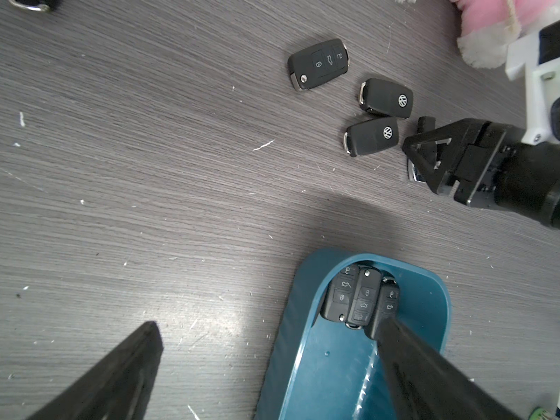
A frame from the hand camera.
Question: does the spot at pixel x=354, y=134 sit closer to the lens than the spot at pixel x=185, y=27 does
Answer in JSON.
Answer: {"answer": false}

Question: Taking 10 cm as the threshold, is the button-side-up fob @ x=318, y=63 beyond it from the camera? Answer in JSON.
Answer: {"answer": true}

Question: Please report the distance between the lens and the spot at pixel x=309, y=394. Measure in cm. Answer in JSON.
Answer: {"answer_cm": 27.2}

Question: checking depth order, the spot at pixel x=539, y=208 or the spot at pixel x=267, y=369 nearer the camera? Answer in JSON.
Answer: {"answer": "spot at pixel x=539, y=208"}

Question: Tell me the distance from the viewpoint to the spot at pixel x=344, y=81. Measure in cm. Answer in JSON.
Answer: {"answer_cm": 25.9}

